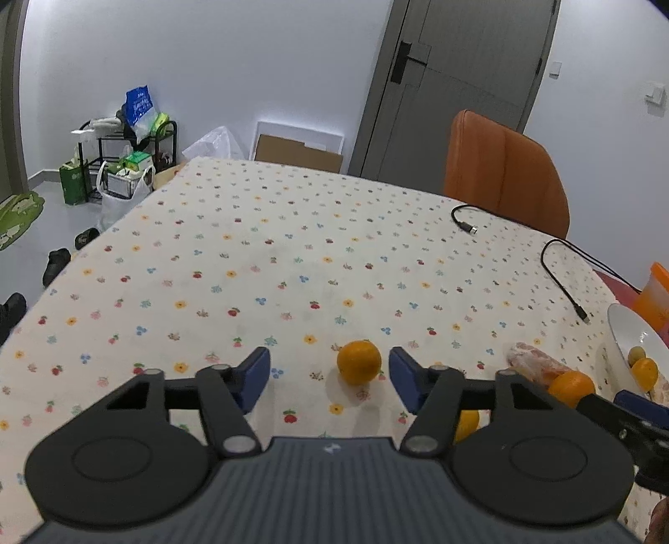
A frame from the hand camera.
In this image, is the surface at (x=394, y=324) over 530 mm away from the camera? No
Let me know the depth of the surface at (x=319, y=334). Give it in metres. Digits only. 0.199
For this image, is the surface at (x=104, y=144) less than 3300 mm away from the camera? Yes
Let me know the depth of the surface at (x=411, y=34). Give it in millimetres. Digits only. 1128
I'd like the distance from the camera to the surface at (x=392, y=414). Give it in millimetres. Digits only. 163
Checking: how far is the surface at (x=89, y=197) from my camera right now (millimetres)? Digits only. 1484
